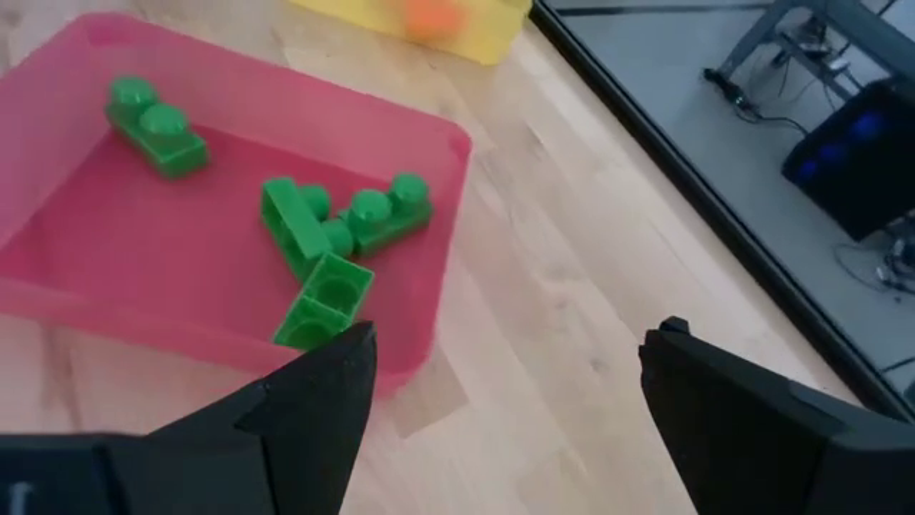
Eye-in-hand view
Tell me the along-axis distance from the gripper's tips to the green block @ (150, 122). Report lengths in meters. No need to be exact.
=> 0.20m.
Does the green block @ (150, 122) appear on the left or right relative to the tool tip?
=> Left.
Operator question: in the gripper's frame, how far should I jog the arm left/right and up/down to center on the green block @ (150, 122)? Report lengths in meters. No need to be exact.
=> 0.20m to the left, 0.04m up.
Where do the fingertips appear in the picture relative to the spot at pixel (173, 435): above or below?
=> Above.
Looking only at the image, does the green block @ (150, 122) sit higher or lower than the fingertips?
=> Higher.
